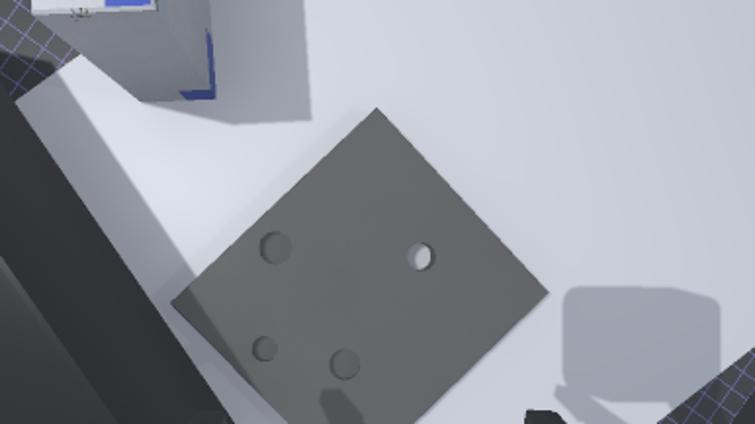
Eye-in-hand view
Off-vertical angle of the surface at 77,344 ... 1°
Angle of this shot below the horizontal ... 81°
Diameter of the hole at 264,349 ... 1 centimeter
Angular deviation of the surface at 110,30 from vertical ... 0°
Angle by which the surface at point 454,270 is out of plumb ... 90°
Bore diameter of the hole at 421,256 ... 1 centimeter
